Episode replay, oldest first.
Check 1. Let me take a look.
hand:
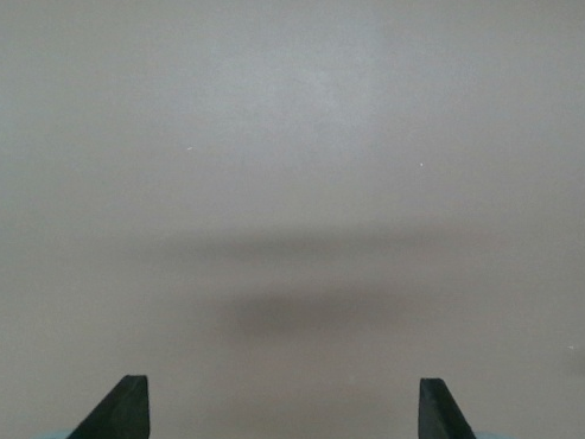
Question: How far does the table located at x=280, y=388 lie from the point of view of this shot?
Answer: roughly 58.7 cm

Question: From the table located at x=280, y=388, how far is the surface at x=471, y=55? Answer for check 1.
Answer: roughly 46.9 cm

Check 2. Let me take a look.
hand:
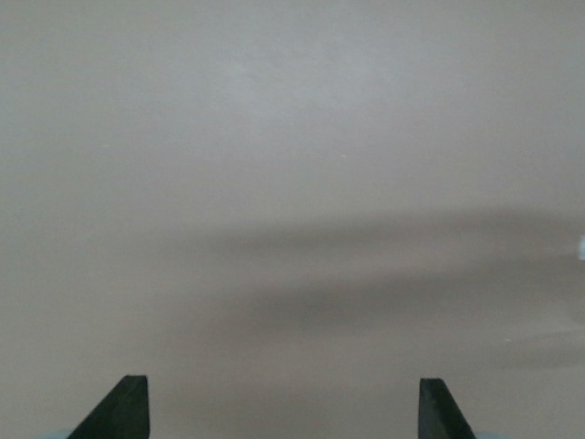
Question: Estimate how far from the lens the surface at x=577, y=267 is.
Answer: roughly 54.6 cm

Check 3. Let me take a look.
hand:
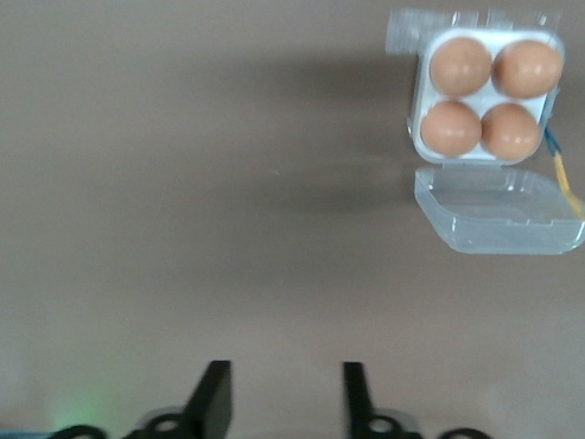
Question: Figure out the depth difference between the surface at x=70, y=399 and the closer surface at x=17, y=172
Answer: roughly 13.8 cm

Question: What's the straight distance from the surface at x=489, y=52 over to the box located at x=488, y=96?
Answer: roughly 3.3 cm

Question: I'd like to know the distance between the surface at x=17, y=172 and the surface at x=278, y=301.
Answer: roughly 26.0 cm

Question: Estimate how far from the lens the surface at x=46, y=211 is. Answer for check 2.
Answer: roughly 55.5 cm

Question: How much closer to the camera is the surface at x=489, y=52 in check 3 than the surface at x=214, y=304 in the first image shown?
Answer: 25.9 cm

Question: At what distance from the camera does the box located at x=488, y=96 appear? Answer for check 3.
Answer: roughly 33.3 cm

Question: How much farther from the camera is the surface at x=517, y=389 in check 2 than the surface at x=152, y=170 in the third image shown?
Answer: 17.5 cm

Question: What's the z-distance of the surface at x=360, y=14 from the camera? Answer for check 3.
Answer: roughly 33.6 cm

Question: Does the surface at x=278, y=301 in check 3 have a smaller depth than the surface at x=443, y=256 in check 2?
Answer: yes

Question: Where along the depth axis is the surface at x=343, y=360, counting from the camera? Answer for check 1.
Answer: roughly 58.0 cm

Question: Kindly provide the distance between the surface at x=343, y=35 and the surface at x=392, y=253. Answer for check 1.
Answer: roughly 26.4 cm

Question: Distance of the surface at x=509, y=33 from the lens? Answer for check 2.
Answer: roughly 50.6 cm

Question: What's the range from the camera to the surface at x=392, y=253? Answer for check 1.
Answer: roughly 55.9 cm

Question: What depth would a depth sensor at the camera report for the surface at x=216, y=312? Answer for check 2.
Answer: roughly 56.8 cm

